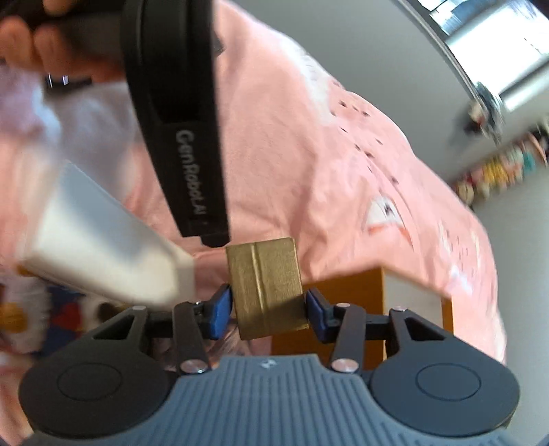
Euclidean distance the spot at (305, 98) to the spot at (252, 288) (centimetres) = 22.6
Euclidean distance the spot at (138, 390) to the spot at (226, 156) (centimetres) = 19.4
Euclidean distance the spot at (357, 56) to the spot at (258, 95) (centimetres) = 119.9
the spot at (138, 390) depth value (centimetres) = 4.4
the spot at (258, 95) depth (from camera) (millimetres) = 215
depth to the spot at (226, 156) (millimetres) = 211
